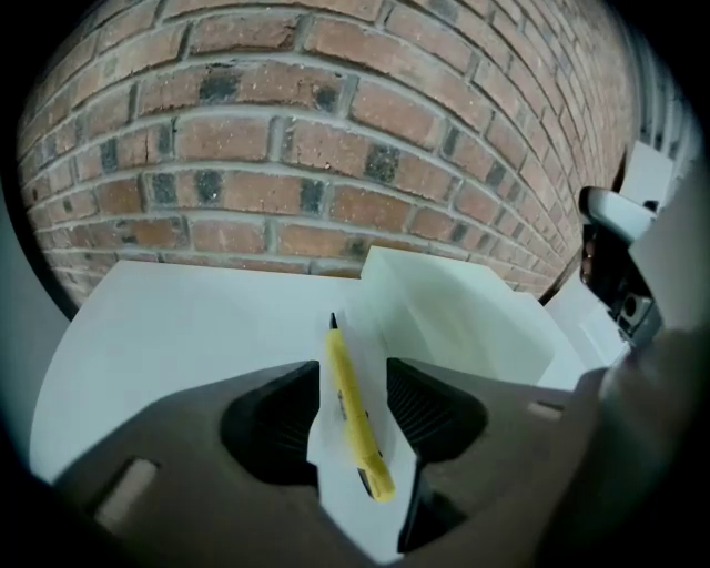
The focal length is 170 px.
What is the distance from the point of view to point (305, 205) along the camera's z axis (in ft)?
0.612

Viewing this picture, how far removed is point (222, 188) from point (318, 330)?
0.200m

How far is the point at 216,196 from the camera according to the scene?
0.487 feet

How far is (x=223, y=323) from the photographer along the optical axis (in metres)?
0.158

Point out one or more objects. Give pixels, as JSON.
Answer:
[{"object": "white table", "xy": [168, 334]}, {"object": "yellow utility knife", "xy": [353, 412]}]

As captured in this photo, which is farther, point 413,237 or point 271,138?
point 413,237

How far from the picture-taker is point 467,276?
0.266 m

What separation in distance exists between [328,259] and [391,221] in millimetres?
106

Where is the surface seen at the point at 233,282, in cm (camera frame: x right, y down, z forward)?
(-16.8, -0.1, 20.1)

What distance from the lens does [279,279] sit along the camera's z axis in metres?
0.231

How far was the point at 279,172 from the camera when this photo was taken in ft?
0.503

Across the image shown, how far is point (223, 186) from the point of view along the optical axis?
0.144 meters

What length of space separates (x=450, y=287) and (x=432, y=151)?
0.185m

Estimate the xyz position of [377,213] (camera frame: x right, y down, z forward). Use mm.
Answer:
(30, -93, 214)

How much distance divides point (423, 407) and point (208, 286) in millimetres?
264

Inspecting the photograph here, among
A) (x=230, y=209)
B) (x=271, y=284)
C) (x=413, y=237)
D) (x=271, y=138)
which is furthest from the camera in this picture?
(x=413, y=237)

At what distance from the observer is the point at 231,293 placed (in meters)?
0.189

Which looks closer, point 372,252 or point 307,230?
point 307,230
